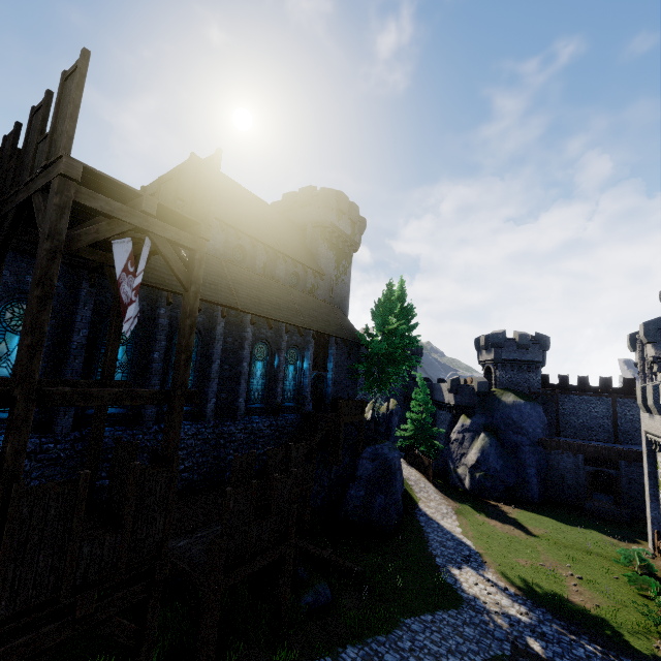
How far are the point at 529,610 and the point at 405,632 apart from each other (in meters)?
7.56

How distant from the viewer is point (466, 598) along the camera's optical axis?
55.1 feet

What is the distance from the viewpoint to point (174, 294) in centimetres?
1543

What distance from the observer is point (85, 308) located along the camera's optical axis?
12078 millimetres

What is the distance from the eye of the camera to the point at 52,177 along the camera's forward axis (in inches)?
246

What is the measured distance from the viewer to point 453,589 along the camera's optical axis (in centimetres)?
1748

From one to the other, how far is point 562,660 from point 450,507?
592 inches

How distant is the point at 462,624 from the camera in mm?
14617

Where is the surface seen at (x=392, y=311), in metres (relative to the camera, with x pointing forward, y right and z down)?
(27.75, 5.25, -1.60)

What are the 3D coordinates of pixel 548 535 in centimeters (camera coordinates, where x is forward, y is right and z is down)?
(2462, 1628, 1528)

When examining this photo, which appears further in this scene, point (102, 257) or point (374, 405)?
point (374, 405)

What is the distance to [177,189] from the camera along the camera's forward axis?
989cm

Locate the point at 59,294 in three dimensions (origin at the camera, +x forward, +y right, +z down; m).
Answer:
(11.80, -9.68, -1.27)

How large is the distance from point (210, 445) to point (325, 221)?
73.3ft

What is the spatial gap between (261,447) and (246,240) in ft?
45.5

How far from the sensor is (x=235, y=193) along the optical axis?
25219mm

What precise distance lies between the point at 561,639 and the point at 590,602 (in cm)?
445

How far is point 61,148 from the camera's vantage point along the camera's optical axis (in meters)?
6.09

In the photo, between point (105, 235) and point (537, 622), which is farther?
point (537, 622)

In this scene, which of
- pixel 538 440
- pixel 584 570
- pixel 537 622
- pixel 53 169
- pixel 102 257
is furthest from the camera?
pixel 538 440

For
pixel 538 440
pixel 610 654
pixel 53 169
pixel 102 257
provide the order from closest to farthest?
pixel 53 169, pixel 102 257, pixel 610 654, pixel 538 440

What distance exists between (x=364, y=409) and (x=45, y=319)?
2041cm

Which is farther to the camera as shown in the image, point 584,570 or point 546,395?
point 546,395
